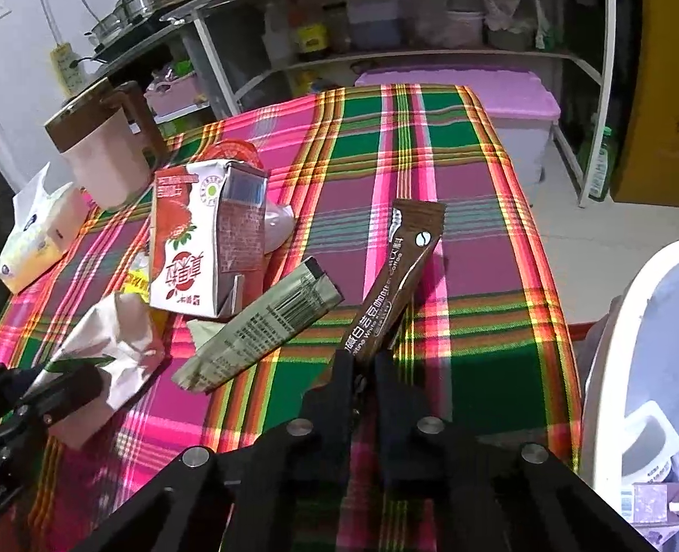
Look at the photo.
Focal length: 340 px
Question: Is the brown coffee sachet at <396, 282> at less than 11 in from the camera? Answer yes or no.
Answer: Yes.

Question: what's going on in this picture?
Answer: a black gripper is at a brown sachet on a plaid-covered table with a carton, crumpled tissue and other wrappers, and a white bin sits off to the right.

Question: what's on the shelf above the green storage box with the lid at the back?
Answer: the lidded storage box at the back has a pinkish purple lid, not green, and there are various jars and containers on the shelf above it.

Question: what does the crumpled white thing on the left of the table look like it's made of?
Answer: thin paper, like tissue

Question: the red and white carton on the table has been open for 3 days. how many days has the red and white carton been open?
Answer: it's been open for 3 days.

